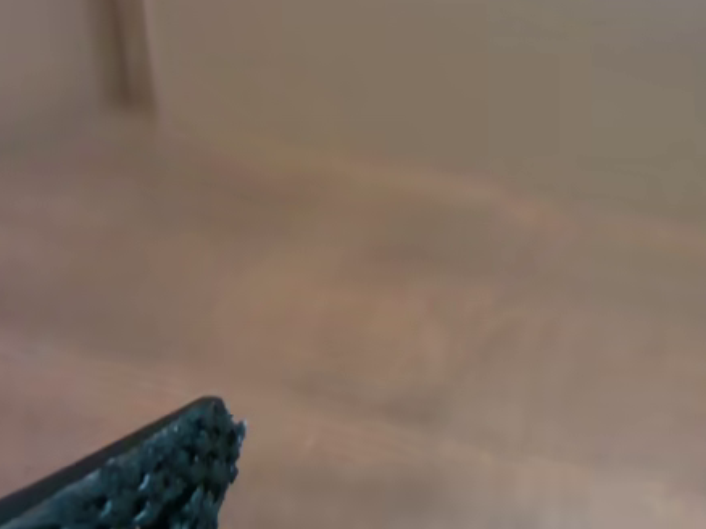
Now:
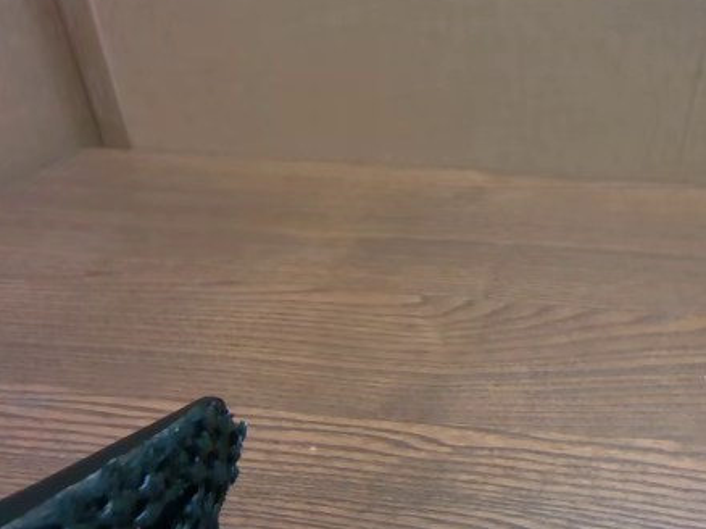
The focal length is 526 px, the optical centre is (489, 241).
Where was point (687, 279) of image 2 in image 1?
[692, 322]
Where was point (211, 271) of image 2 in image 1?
[222, 253]
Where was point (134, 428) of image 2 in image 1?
[129, 399]
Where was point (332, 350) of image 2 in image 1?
[335, 347]
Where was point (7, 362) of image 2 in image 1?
[8, 316]
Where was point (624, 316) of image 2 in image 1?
[628, 351]
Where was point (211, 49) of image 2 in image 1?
[249, 36]
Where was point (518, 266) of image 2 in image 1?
[526, 288]
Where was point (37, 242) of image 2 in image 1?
[51, 202]
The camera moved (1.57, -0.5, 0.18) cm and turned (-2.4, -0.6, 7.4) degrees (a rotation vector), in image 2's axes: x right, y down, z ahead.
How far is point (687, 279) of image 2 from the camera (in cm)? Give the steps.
Match in image 1: (692, 322)
Lens distortion: small
Without the rotation = (692, 322) rotated by (2.4, 0.6, -7.4) degrees = (705, 273)
Shift in x = 705 - 687 = 18 px
Pixels from centre = 705 - 489 = 216 px
Depth = (focal length * move right - pixels from centre * move ahead) / shift = (526 * 1.57 - 216 * 0.18) / 18 = (825.82 - 38.88) / 18 = 786.94 / 18 = 43.7 cm
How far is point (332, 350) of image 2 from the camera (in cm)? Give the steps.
Match in image 1: (335, 347)
Lens distortion: small
Without the rotation = (335, 347) rotated by (2.4, 0.6, -7.4) degrees = (356, 342)
Shift in x = 356 - 332 = 24 px
Pixels from centre = 356 - 489 = -133 px
Depth = (focal length * move right - pixels from centre * move ahead) / shift = (526 * 1.57 - (-133) * 0.18) / 24 = (825.82 - (-23.94)) / 24 = 849.76 / 24 = 35.4 cm
